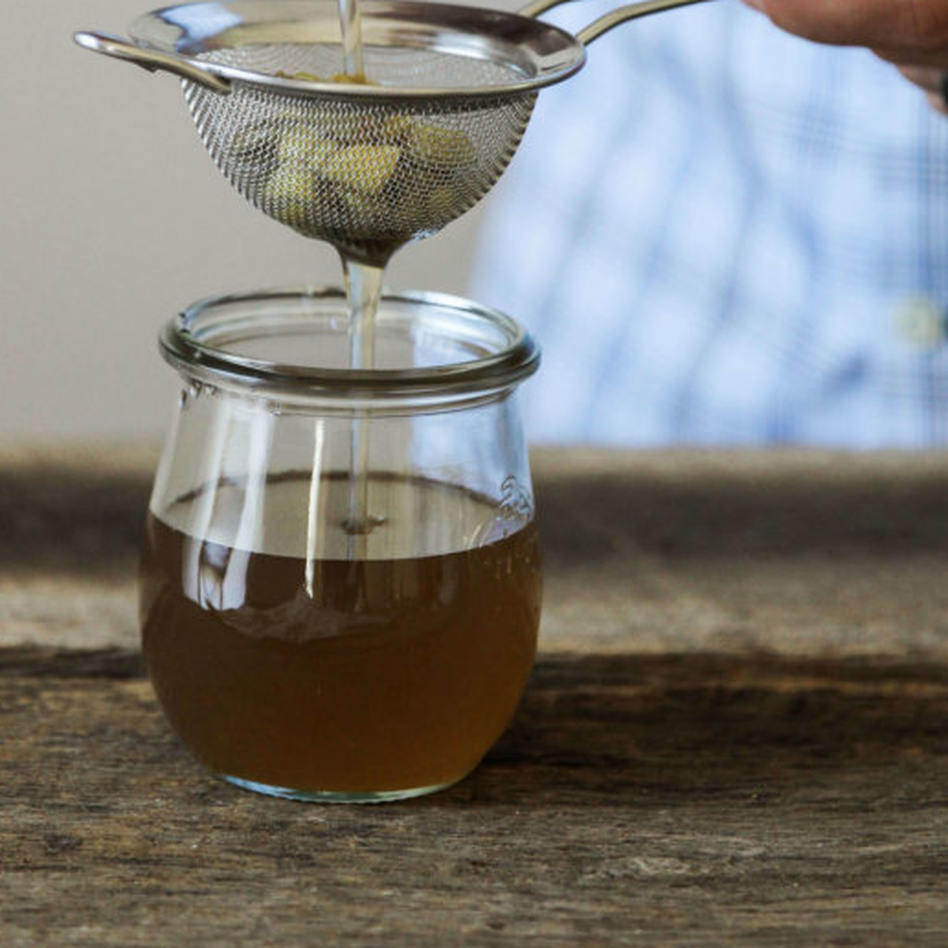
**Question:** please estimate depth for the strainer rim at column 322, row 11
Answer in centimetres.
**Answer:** 57.8 cm

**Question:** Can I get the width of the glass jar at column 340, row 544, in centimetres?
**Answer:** 6.1 cm

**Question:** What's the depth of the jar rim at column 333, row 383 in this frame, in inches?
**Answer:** 20.4 in

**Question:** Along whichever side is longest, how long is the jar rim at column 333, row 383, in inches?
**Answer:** 2.4 in

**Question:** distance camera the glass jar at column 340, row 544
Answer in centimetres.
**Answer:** 51.0 cm

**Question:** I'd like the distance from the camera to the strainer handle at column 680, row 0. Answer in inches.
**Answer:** 21.6 in

